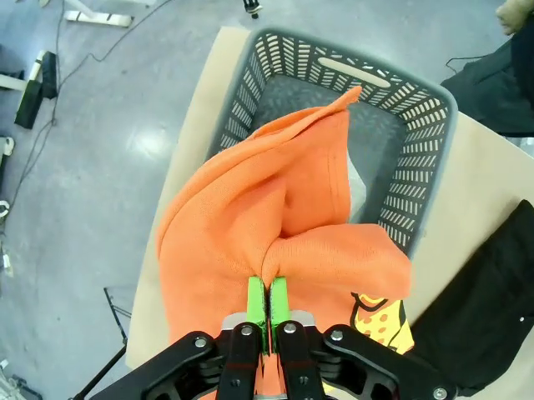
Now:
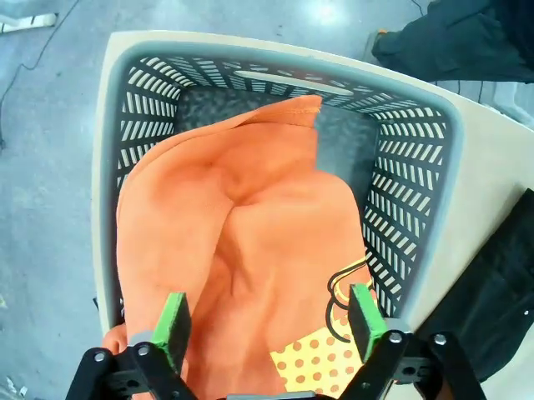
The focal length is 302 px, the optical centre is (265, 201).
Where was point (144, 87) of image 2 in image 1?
[258, 56]
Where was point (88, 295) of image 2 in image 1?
[101, 284]
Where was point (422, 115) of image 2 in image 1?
[433, 106]
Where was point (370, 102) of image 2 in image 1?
[400, 95]
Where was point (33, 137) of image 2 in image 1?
[86, 123]
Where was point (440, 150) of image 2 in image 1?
[444, 124]
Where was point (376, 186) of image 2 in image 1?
[400, 166]
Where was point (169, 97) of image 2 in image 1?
[264, 74]
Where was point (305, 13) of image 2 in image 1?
hidden
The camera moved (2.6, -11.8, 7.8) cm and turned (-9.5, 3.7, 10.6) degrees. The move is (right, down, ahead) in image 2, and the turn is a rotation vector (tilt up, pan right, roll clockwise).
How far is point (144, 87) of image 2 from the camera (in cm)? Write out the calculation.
In image 1: (258, 56)
Lens distortion: too large to triangulate
Depth ~ 19.2 cm
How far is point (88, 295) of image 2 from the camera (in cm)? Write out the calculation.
In image 1: (101, 284)
Lens distortion: too large to triangulate
Depth ~ 132.7 cm
